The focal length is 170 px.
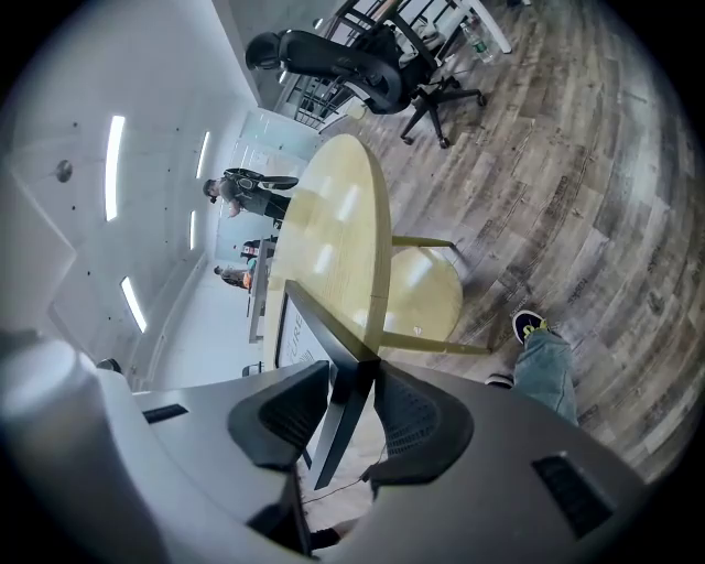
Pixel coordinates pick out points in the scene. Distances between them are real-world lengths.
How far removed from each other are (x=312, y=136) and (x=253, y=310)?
5.80 metres

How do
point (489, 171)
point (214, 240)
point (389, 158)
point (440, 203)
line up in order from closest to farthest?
1. point (489, 171)
2. point (440, 203)
3. point (389, 158)
4. point (214, 240)

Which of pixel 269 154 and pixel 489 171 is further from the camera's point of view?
pixel 269 154

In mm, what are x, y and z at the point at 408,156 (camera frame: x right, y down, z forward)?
(444, -941, 1066)

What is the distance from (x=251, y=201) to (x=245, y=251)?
768mm

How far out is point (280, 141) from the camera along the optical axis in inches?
159.78

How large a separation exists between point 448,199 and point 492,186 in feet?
0.79

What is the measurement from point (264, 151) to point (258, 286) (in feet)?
18.02

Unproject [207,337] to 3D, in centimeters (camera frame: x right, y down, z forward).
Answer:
(-381.8, 155.0, 353.4)

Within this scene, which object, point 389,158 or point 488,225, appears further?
point 389,158

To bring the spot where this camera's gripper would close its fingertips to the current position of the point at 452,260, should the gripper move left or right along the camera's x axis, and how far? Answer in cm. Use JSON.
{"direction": "right", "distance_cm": 50.2}

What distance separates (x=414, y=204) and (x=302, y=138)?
5.46 meters

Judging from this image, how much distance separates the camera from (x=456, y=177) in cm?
74.0

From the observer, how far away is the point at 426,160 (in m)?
0.92

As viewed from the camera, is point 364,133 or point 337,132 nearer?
point 364,133

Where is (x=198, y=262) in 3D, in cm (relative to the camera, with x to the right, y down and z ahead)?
(-514.6, -58.7, 450.9)

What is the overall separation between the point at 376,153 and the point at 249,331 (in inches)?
76.97

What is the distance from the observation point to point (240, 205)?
1.69 meters

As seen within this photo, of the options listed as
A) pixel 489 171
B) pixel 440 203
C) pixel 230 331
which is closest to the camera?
pixel 489 171

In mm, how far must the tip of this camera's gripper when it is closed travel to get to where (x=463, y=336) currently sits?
752

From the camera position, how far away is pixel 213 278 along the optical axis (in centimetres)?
495.5

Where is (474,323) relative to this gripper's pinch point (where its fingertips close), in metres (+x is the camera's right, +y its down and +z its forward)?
(0.534, 0.131, 0.494)

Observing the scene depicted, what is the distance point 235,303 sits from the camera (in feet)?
15.68

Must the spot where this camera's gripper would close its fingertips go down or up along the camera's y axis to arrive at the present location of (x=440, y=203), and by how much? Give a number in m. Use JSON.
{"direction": "up", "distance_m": 0.485}

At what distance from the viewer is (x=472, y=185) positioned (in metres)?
0.67

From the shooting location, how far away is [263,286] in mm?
1039

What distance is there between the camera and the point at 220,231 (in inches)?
196.78
